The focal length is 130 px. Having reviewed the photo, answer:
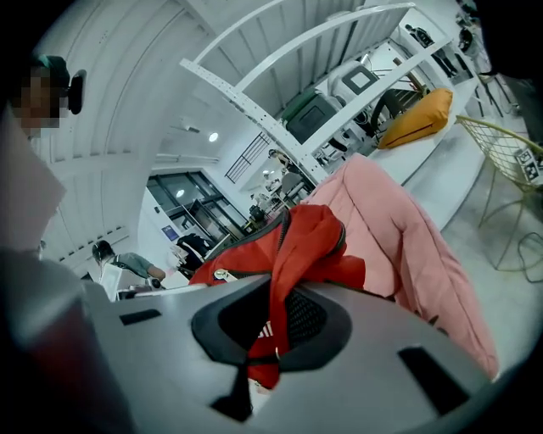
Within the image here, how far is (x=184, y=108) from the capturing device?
2724 mm

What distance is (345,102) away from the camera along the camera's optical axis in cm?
52.1

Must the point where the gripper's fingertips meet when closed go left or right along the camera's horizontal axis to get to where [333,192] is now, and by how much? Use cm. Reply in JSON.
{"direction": "right", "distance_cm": 22.6}

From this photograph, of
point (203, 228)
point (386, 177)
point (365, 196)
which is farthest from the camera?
point (203, 228)

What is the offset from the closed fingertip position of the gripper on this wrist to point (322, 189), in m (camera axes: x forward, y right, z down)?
(0.364, 0.190, -0.149)

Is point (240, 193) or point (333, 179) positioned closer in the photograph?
point (333, 179)

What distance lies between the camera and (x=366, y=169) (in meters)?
0.366

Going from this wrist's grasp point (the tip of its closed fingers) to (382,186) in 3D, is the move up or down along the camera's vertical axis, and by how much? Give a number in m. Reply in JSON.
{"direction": "up", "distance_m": 0.139}

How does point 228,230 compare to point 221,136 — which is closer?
point 228,230

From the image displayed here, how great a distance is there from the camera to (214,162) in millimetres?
5798

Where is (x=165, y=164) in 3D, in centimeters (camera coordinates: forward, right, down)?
(365.0, -400.2, -184.0)

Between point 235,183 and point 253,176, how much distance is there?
97.0cm

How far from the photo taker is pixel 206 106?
3.288 meters

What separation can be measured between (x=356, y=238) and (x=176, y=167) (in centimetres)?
579.4

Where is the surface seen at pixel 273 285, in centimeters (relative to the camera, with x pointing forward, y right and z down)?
(9.3, -0.1, 5.5)

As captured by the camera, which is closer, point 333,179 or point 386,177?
point 386,177

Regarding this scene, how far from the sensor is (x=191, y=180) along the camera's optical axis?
195.57 inches

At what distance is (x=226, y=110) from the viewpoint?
13.462 ft

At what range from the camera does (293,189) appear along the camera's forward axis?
2.473m

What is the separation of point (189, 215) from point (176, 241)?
129.6 centimetres

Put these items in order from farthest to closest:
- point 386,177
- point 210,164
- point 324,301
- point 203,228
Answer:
point 210,164 → point 203,228 → point 386,177 → point 324,301

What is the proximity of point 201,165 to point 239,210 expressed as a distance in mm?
2934

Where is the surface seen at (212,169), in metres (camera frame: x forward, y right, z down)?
(5.829, -3.108, -2.262)

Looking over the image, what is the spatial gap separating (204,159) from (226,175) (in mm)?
1347

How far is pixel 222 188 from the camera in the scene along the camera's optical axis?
5.921 meters

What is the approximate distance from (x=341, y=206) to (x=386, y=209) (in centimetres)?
16.4

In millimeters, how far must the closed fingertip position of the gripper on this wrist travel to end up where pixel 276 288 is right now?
17
